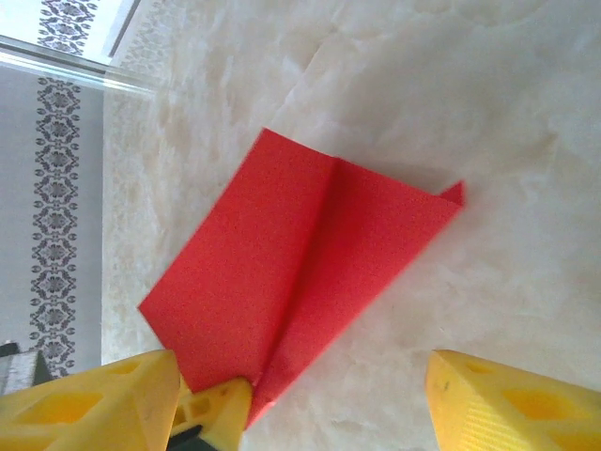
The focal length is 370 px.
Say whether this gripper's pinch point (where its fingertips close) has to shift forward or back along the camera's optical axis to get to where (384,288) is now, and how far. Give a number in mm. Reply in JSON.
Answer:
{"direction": "forward", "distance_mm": 73}

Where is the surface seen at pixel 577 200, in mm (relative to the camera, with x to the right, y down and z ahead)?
(85, -9, 112)

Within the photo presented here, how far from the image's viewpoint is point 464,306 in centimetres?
14.0

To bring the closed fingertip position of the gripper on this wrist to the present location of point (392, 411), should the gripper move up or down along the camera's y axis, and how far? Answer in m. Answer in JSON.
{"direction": "down", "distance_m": 0.046}

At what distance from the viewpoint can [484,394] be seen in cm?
6.8

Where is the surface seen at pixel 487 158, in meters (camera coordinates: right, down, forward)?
(0.068, -0.026, 0.134)

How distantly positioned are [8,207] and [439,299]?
0.771 metres

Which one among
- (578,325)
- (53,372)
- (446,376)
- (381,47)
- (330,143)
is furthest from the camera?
(53,372)

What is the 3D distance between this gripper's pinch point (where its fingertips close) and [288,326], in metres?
0.105

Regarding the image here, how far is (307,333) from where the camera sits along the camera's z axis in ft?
0.634

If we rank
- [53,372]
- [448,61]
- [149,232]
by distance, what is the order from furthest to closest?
[53,372] → [149,232] → [448,61]

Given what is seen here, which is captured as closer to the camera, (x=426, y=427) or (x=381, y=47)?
(x=426, y=427)

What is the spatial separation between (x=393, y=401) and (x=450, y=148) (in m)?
0.111

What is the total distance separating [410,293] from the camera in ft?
0.520

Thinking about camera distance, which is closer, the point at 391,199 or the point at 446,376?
the point at 446,376

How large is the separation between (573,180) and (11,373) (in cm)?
21.6

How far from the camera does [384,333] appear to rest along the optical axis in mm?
169

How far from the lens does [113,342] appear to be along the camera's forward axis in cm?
59.2

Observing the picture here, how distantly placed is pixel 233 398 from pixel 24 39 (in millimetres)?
785

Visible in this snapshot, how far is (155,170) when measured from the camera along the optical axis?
1.455 feet

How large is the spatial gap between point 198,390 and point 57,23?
0.701m

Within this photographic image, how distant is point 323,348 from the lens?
0.628ft

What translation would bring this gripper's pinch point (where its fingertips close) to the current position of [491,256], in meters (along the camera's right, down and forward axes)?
(0.068, -0.026, 0.039)

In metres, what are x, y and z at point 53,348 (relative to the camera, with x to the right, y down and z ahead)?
(-0.451, 0.217, 0.668)

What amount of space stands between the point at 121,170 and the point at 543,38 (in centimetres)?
58.8

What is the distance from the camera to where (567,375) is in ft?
0.371
